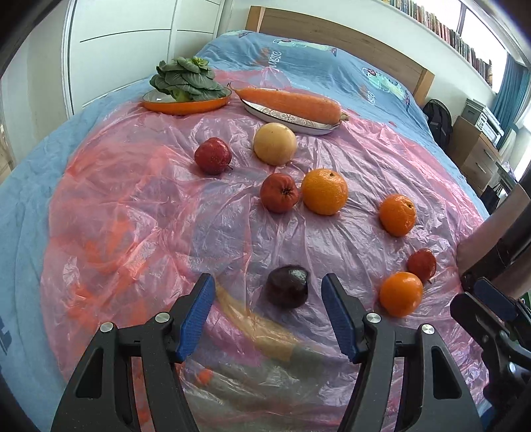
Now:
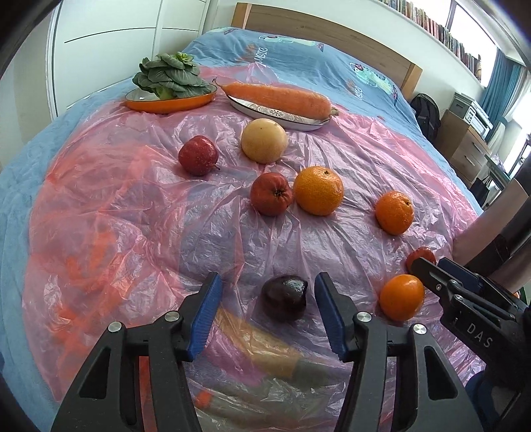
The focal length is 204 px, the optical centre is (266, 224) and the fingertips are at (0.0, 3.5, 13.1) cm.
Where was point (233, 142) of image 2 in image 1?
[246, 144]
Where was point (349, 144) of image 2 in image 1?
[357, 149]
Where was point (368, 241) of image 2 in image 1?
[370, 240]
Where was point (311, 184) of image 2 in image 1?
[317, 185]
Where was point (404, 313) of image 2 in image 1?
[401, 308]
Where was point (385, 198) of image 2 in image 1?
[388, 201]
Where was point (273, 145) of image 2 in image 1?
[283, 148]
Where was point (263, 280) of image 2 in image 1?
[269, 270]
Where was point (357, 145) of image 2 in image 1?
[365, 150]
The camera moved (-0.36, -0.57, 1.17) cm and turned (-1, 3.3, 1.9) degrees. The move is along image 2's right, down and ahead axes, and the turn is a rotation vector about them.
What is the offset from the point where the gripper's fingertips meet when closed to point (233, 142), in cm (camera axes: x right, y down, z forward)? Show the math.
Match in image 1: (246, 144)
Lens distortion: small
Corrected for the turn = (246, 144) rotated by (1, -3.3, -1.9) degrees = (231, 140)
Parallax in x = 231 - 233 = -2 px, too small to triangulate
Depth by eye ≈ 21.0 cm
Right of the camera ≈ -3.6 cm
Down from the camera ≈ -9.0 cm
From the fingertips = (right, down, depth) - fingertips = (-3.6, -9.0, 21.0) - (0.0, 3.5, 13.1) = (-3.6, -12.5, 7.9) cm
Between the fingers? no
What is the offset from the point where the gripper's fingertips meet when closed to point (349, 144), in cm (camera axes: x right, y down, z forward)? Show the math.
Match in image 1: (357, 149)
Lens distortion: too large to triangulate
Depth by eye ≈ 27.4 cm
Right of the camera ≈ 12.6 cm
Down from the camera ≈ -12.0 cm
From the fingertips = (right, down, depth) - fingertips = (12.6, -12.0, 27.4) - (0.0, 3.5, 13.1) = (12.6, -15.5, 14.3) cm
Between the fingers? no
